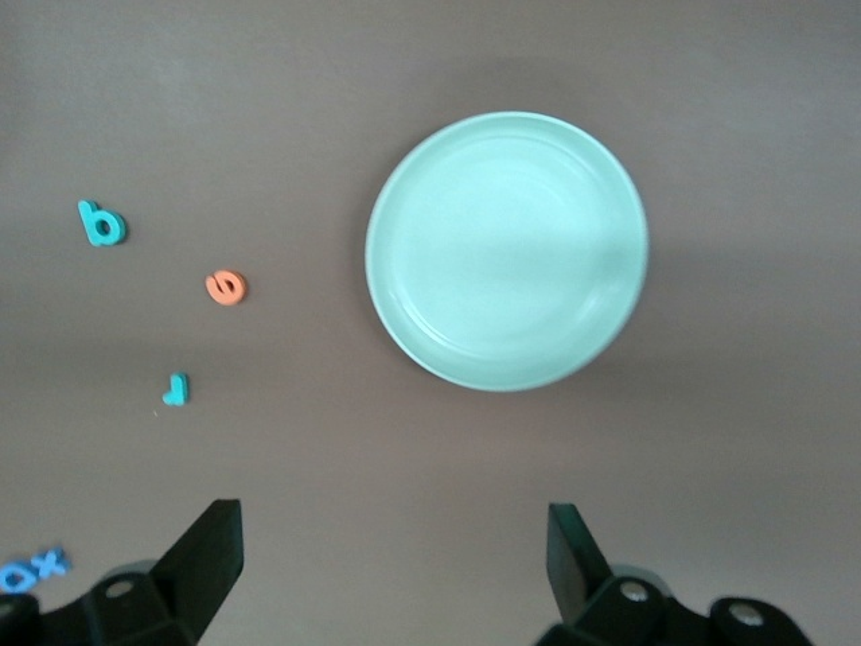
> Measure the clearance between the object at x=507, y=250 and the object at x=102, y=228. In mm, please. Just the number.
179
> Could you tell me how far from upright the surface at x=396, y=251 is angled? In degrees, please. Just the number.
67
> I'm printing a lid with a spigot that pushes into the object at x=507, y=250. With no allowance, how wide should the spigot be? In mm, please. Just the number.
192
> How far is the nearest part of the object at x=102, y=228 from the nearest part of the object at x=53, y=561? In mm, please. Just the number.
287
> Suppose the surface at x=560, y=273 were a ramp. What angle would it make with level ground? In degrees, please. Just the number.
2
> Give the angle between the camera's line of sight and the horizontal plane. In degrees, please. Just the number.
73
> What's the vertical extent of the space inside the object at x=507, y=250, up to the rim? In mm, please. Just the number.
20
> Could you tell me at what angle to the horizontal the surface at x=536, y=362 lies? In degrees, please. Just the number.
28
